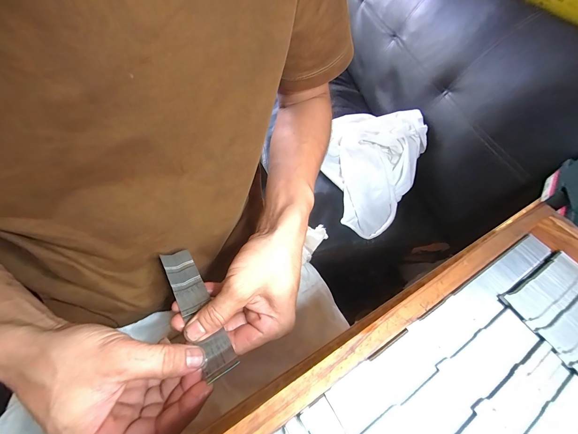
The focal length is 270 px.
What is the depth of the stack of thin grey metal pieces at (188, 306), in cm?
25.4
